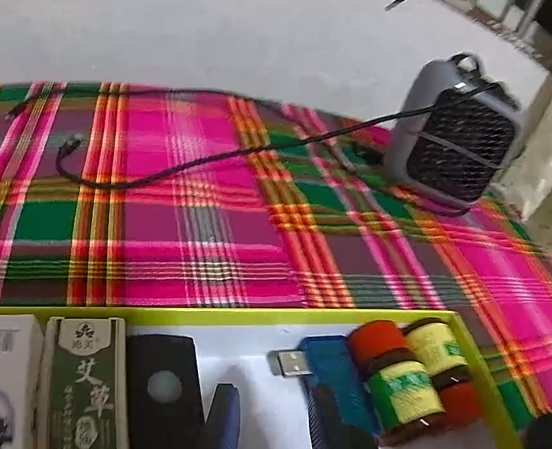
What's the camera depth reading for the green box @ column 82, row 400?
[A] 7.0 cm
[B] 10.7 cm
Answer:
B
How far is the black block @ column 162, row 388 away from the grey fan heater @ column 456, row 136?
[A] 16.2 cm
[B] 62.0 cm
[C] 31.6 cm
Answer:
C
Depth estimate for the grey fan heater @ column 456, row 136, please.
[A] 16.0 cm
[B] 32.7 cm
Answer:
B
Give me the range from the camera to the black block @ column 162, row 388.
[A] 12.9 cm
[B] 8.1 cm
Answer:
A
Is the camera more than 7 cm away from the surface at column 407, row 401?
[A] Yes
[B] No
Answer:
A
